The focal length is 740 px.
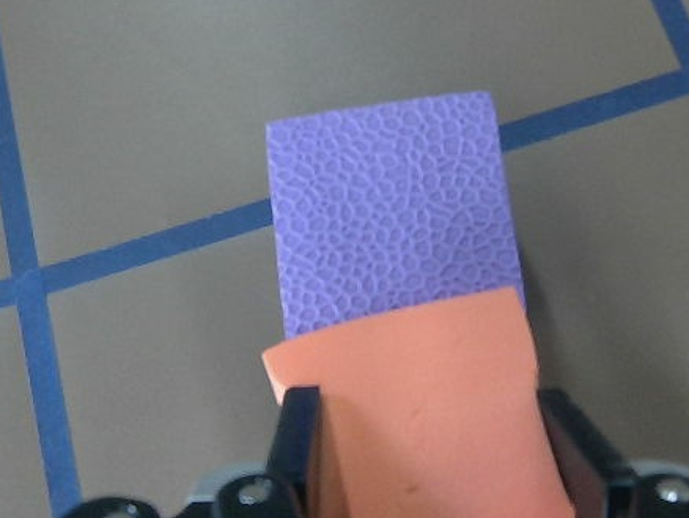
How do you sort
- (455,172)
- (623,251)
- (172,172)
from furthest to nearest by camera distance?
(172,172), (623,251), (455,172)

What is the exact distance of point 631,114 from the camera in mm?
246

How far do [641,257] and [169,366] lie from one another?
0.16 metres

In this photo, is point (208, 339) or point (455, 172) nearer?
point (455, 172)

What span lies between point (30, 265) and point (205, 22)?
107 mm

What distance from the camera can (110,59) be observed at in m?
0.27

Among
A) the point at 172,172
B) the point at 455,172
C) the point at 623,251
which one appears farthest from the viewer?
the point at 172,172

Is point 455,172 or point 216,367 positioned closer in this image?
point 455,172

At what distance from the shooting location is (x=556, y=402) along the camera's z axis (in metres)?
0.14

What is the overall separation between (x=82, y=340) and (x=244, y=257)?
60mm

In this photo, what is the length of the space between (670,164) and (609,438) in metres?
0.09

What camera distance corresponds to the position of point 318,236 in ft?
0.60

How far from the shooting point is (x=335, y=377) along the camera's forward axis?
0.497ft

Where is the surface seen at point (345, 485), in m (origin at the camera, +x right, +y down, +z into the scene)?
(0.000, 0.042, 0.138)

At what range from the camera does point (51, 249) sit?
0.849 ft

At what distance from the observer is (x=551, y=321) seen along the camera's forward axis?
233 mm

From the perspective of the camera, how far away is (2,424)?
0.25m

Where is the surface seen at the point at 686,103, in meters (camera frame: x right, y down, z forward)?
(0.116, -0.053, 0.244)

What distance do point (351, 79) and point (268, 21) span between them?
1.55 inches

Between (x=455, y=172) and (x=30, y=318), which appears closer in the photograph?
(x=455, y=172)

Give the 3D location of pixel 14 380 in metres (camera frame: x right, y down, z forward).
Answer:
(-0.109, 0.040, 0.249)

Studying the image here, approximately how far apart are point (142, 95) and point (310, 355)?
153mm

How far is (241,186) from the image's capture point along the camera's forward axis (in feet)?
0.84
